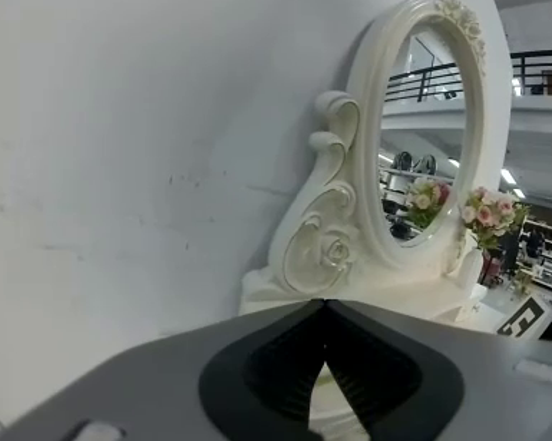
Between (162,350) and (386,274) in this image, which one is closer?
(162,350)

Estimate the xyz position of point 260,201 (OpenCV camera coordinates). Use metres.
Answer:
(-0.024, -0.028, 0.323)

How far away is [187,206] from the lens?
0.950ft

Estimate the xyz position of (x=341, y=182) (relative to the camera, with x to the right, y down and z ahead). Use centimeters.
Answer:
(9.6, -5.6, 30.4)

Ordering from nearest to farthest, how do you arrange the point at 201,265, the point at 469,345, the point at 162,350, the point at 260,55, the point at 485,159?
the point at 469,345 < the point at 162,350 < the point at 260,55 < the point at 201,265 < the point at 485,159

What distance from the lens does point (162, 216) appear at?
0.926 feet

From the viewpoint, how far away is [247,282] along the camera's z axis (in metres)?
0.324

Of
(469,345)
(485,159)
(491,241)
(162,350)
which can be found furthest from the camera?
(485,159)

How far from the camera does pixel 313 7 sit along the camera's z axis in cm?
24.6

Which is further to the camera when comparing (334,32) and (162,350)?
(334,32)

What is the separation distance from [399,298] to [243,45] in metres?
0.554

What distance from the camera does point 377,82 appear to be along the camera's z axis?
0.861ft

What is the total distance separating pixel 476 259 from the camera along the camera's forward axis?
465 millimetres

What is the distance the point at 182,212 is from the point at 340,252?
234mm

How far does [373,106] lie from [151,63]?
0.307 m

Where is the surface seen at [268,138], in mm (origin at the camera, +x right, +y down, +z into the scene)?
(-13, -117, 298)

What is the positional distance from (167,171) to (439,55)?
25.71 inches

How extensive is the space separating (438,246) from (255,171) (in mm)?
509

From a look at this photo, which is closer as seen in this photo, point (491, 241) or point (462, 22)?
point (462, 22)

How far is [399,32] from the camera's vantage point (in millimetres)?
246

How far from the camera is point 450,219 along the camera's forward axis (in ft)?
1.584

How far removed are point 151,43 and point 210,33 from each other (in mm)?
75

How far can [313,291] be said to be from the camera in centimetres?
34.6
